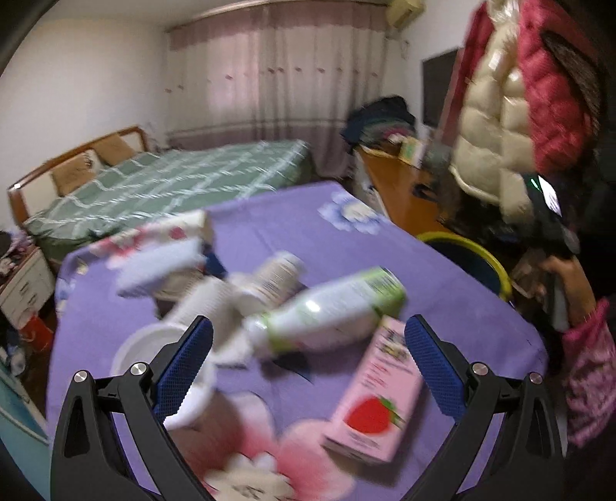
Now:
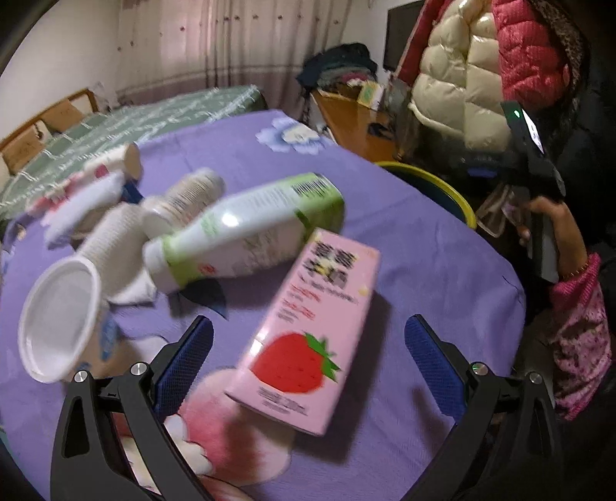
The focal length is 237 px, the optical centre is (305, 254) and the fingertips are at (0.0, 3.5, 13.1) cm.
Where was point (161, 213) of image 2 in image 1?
[257, 295]
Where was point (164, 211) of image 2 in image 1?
[259, 294]
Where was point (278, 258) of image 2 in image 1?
[355, 338]
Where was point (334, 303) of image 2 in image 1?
[400, 375]
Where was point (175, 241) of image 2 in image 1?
[277, 324]
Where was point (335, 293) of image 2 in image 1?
[401, 368]
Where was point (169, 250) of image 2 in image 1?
[272, 332]
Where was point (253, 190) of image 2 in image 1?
[336, 284]
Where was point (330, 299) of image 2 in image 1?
[397, 373]
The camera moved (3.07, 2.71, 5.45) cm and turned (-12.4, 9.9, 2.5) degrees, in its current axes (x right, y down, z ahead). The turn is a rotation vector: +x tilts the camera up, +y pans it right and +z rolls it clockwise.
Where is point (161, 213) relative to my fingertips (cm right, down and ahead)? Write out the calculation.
In image 1: (257, 295)
Lens distortion: too large to triangulate
Depth ≈ 15.7 cm
Right of the camera ≈ -11.1 cm
Down from the camera ≈ -3.1 cm
Offset = (right, down, depth) - fingertips = (-11.1, -3.1, 15.7) - (0.0, 3.5, 13.1) = (-11.1, -6.6, 2.6) cm
Between the fingers? no
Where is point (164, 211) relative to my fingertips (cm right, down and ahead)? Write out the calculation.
In image 1: (259, 294)
Lens distortion: too large to triangulate
Depth ≈ 15.9 cm
Right of the camera ≈ -11.0 cm
Down from the camera ≈ -3.3 cm
Offset = (right, down, depth) - fingertips = (-11.0, -3.3, 15.9) - (0.0, 3.5, 13.1) = (-11.0, -6.8, 2.8) cm
Between the fingers? no
